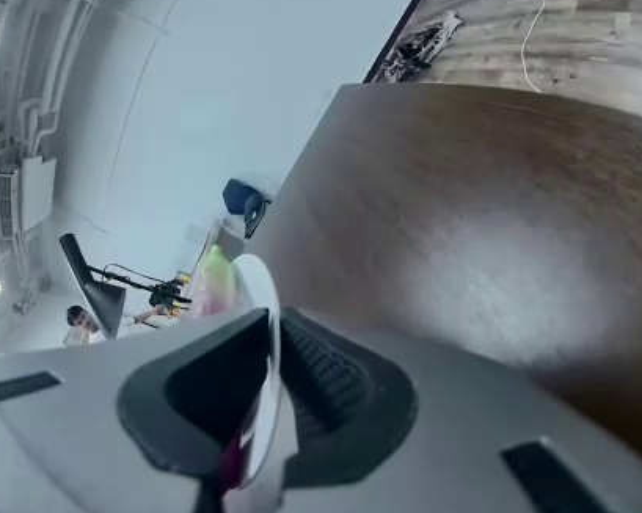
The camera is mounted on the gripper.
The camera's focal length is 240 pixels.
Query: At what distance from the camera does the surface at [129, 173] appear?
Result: 6.9 ft
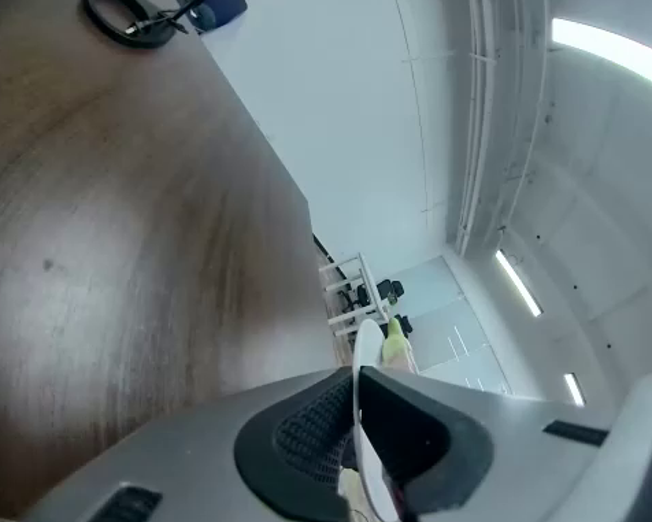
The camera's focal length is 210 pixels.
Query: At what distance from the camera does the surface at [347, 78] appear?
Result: 6.1 ft
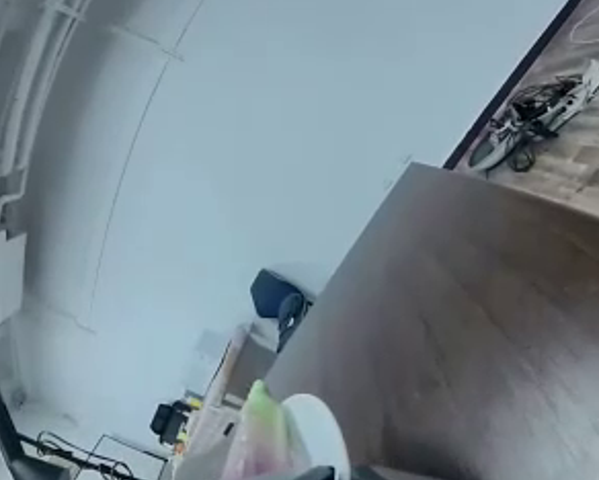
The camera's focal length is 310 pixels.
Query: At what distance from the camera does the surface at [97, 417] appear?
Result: 10.9 ft
